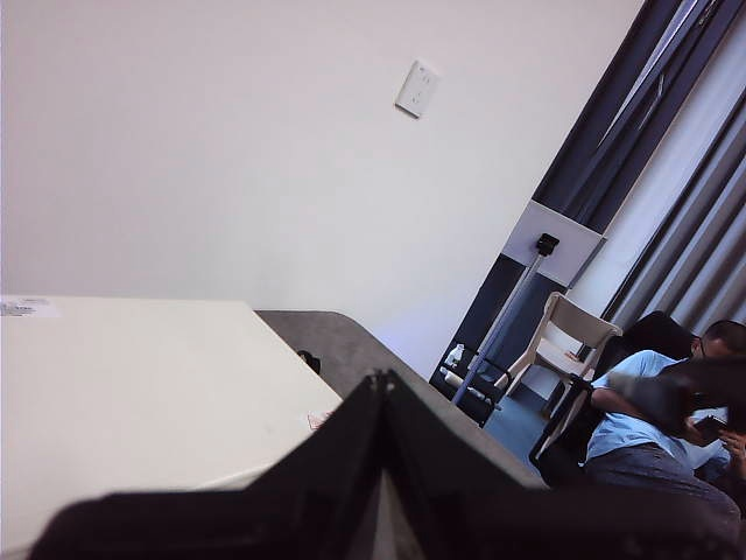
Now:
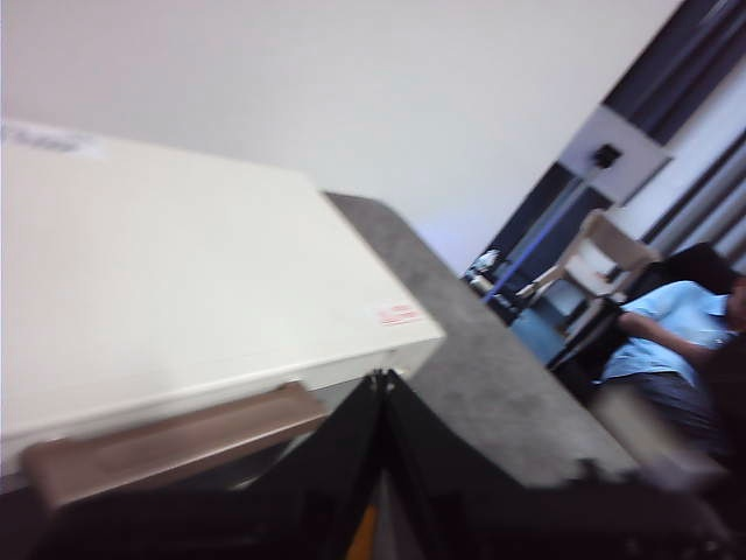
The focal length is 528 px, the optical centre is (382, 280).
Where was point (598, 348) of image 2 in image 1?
[579, 429]
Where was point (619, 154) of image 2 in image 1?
[557, 241]
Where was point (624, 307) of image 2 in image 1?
[594, 383]
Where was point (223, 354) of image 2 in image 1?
[158, 474]
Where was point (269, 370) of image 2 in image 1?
[202, 484]
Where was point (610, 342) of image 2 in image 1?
[588, 421]
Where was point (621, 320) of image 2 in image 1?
[594, 397]
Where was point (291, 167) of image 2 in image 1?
[247, 291]
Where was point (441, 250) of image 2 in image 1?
[405, 350]
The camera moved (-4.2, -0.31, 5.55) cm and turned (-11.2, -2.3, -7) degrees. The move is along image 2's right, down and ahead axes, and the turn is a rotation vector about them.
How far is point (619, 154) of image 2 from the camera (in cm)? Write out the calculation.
Match in image 1: (557, 241)
Lens distortion: small
Corrected for the turn = (557, 241) rotated by (11.2, 2.3, 7) degrees = (597, 158)
Parallax in x = 597 - 619 = -22 px
Pixels from centre = 597 - 382 = 215 px
Depth = (focal length * move right - pixels from centre * move ahead) / parallax = (528 * (-4.2) - 215 * 5.55) / (-22) = (-2217.6 - 1193.25) / (-22) = -3410.85 / (-22) = 155.0 cm
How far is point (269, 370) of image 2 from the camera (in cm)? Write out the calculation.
Match in image 1: (202, 484)
Lens distortion: small
Corrected for the turn = (202, 484) rotated by (11.2, 2.3, 7) degrees = (218, 351)
Parallax in x = 218 - 269 = -51 px
Pixels from centre = 218 - 382 = -164 px
Depth = (focal length * move right - pixels from centre * move ahead) / parallax = (528 * (-4.2) - (-164) * 5.55) / (-51) = (-2217.6 - (-910.2)) / (-51) = -1307.4 / (-51) = 25.6 cm
